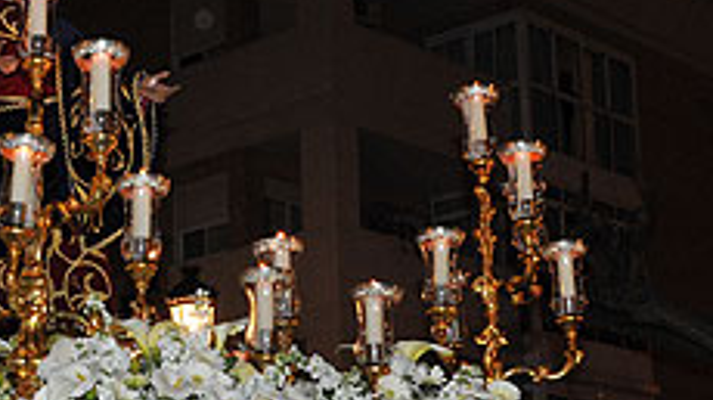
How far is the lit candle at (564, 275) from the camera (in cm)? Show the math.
Opposite edges: (559, 239), (574, 310)
Real size ≈ 30.5 cm
Size in the image = √((574 − 559)² + (310 − 239)²) = 73 px
Focal length ≈ 1660 px
Depth = focal length × real size / size in the image = 1660 × 30.5 / 73 = 693.6 cm
